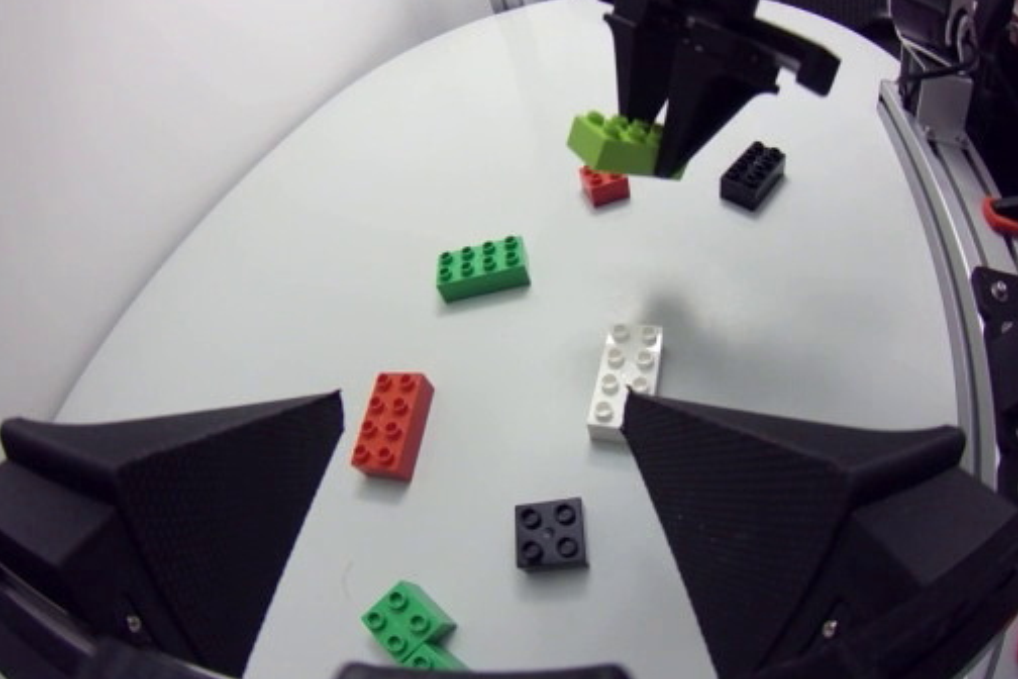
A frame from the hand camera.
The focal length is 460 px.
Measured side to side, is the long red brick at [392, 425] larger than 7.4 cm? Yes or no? no
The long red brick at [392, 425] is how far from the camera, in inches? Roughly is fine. Depth: 10 in.
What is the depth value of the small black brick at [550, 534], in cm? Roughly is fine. Maybe 18 cm.
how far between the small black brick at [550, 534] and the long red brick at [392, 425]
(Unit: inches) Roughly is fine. Around 4 in.
